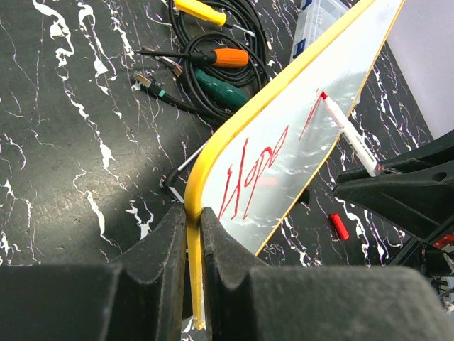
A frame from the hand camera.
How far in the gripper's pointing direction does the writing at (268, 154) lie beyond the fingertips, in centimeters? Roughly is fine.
about 5 cm
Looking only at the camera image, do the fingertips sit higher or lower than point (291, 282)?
higher
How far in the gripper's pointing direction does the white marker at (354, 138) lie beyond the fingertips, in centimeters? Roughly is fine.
about 9 cm
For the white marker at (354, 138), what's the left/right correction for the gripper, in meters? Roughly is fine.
right 0.13 m
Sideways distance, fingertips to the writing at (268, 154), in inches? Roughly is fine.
right 2 in
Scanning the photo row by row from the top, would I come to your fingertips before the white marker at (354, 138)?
no
